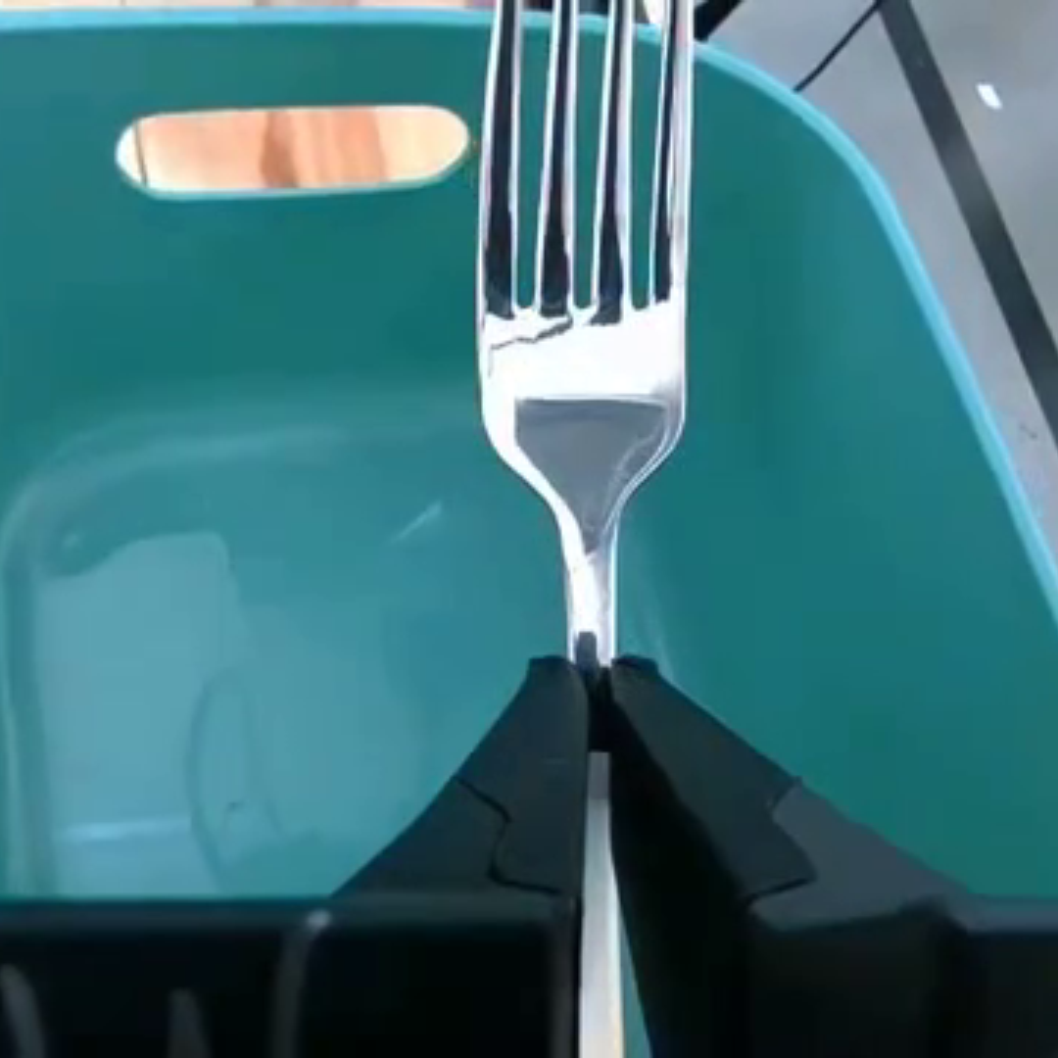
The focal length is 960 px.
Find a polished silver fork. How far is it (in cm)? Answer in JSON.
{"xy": [583, 357], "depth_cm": 11.4}
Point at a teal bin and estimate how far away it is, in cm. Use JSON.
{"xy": [157, 612], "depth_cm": 16.1}
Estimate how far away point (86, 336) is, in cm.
14.4
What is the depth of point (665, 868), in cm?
8.0
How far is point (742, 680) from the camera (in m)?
0.162
